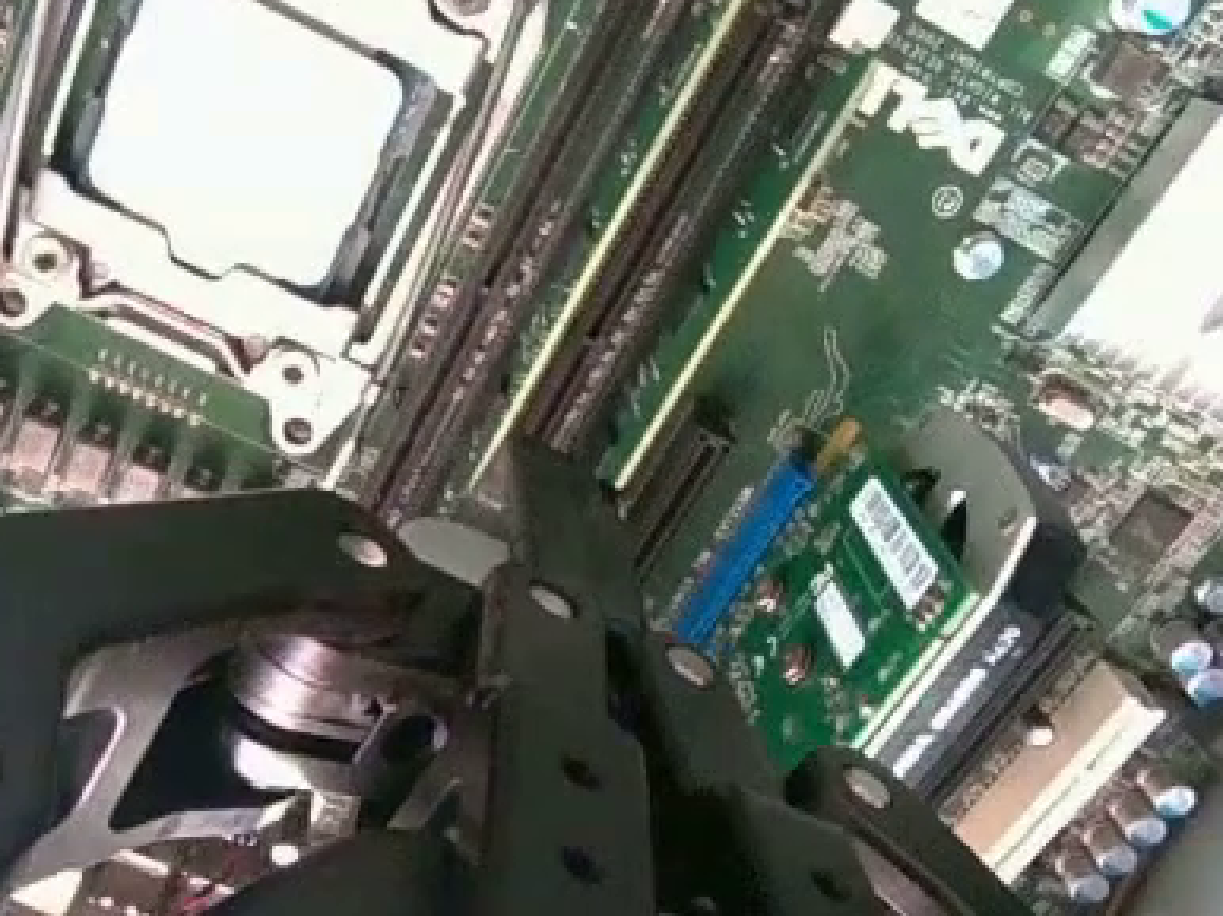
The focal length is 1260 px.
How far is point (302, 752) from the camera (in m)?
0.114
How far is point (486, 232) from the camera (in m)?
0.217
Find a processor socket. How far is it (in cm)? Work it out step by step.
Location: (267, 61)
Edges: (9, 78), (478, 187)
Span in the image = sqrt((478 - 9)**2 + (187 - 78)**2) = 481 px
True span ~ 7.9 cm
Distance from the camera = focal length * true span / span in the image = 1260 * 7.9 / 481 = 20.7 cm
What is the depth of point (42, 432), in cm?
23.1
